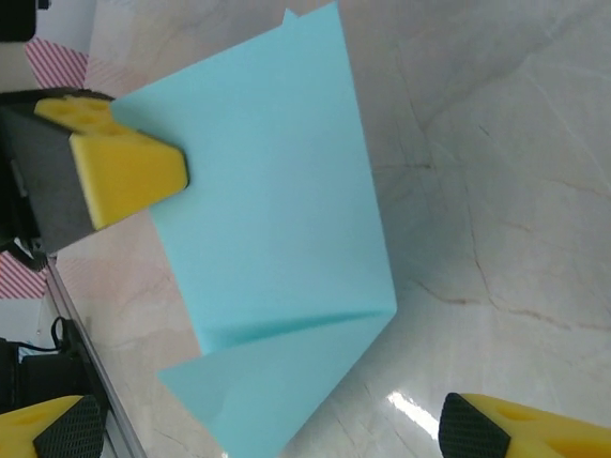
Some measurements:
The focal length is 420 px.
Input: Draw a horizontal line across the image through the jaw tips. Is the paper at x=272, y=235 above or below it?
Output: The paper at x=272, y=235 appears above the jaw tips in the image.
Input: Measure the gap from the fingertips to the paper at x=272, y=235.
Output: It's 0.072 m.
